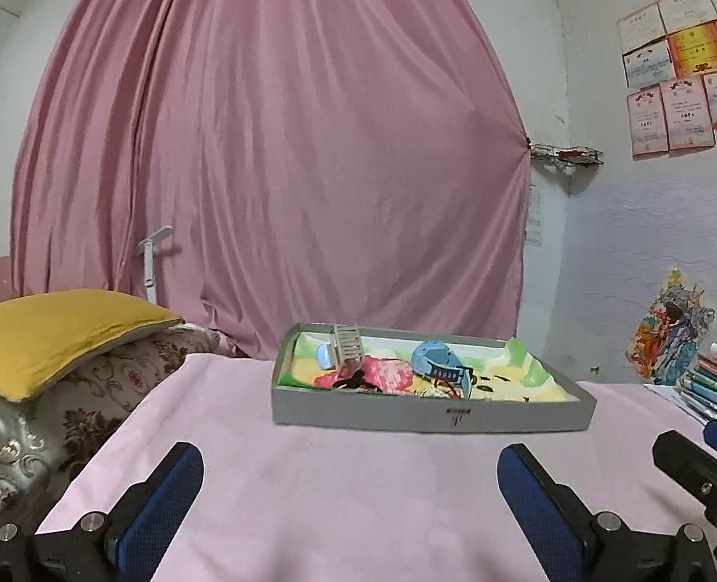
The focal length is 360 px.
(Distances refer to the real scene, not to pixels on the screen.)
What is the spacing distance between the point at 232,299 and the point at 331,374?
103.9 centimetres

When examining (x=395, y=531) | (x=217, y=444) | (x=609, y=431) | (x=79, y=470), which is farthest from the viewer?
(x=79, y=470)

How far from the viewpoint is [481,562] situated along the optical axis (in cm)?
15.0

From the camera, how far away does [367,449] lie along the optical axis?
26.4cm

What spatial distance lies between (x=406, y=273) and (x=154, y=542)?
1.316m

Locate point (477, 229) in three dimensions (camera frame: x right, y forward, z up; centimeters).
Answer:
(46.3, 133.0, 25.3)

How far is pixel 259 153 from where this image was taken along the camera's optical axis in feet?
4.113

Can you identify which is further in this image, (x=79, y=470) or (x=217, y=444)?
(x=79, y=470)

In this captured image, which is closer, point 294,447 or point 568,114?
point 294,447

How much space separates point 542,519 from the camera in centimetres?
7.0

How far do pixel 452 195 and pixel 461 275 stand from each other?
0.313 meters

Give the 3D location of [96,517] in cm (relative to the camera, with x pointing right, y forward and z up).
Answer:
(-6.4, 5.4, -5.1)

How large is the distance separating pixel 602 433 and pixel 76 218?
1.861m

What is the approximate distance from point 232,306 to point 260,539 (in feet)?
4.146

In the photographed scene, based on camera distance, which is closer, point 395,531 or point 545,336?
point 395,531

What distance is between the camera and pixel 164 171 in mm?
1240

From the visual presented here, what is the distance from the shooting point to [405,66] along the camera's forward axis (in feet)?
3.933

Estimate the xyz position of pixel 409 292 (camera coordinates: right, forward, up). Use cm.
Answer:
(19.6, 136.0, -0.4)

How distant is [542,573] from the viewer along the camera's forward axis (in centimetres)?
13.6

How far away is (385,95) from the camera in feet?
3.998

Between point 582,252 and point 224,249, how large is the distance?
1.430m

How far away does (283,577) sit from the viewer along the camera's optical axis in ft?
0.433

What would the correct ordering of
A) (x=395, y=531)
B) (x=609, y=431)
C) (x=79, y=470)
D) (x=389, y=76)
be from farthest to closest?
1. (x=389, y=76)
2. (x=79, y=470)
3. (x=609, y=431)
4. (x=395, y=531)
